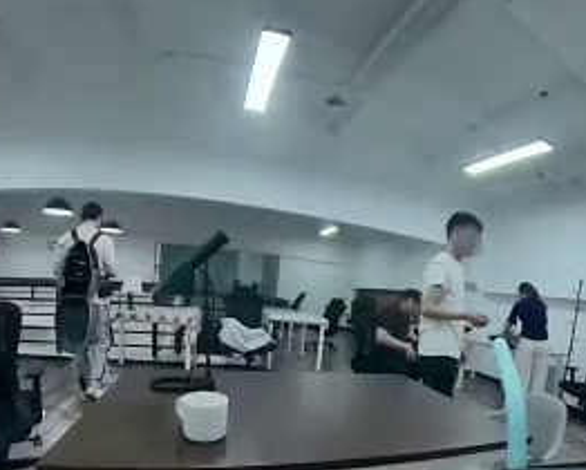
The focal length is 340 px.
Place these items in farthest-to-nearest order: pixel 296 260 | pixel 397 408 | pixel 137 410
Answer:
pixel 296 260
pixel 397 408
pixel 137 410

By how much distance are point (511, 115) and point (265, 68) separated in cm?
262.7

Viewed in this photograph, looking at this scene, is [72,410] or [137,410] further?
[72,410]

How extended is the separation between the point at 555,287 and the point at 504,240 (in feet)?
3.80

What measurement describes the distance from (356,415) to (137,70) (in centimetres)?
483.7

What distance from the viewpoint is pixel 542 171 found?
3678mm

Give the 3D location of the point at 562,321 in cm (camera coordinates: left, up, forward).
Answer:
(-327.6, -84.0, 326.6)

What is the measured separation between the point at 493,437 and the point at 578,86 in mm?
3478

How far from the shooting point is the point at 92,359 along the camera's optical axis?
260.7 cm

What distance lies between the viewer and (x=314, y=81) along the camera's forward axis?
3.88 meters

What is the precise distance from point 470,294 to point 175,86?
504.8 cm

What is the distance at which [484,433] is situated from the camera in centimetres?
70.8

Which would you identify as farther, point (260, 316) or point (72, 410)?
point (260, 316)

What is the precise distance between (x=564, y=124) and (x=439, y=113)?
1398 mm

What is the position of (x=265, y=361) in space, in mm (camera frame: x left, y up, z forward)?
(387, -1555, 4072)

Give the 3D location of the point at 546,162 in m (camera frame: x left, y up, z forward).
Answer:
(-3.083, 1.134, 3.718)

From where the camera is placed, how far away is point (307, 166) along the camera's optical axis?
4.76 m

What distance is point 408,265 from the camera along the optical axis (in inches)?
215.73

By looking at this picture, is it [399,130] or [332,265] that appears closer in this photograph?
[399,130]

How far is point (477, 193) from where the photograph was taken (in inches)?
203.95

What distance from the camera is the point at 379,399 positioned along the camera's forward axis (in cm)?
99.9

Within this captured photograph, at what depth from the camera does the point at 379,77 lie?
3567mm

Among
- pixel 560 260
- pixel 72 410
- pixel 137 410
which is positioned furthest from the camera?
pixel 560 260
